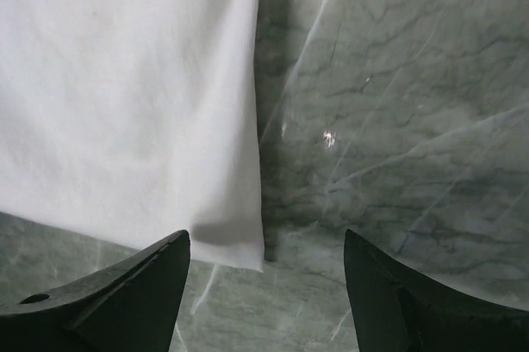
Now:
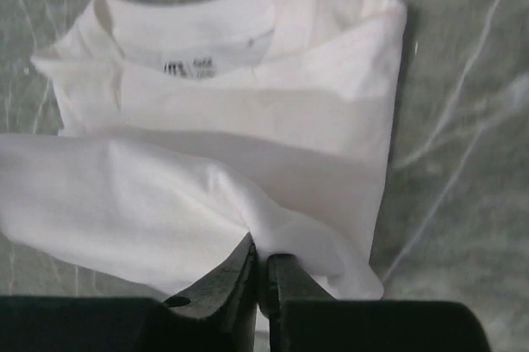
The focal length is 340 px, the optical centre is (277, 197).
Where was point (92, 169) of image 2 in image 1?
out of view
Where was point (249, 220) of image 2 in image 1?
moved
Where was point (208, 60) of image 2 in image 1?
out of view
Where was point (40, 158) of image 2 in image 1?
out of view
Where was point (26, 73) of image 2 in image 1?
out of view
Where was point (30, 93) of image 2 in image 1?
out of view
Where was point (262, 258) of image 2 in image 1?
on the gripper
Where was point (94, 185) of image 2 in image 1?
out of view
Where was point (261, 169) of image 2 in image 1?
out of view
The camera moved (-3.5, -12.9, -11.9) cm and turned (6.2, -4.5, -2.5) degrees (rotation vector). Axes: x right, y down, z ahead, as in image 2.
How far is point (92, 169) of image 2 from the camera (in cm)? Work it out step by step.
In image 1: out of view, so can't triangulate
Depth by eye ≈ 21.5 cm
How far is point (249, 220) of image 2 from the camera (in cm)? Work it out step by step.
In image 1: it moved, so can't triangulate
Depth by eye ≈ 13.8 cm
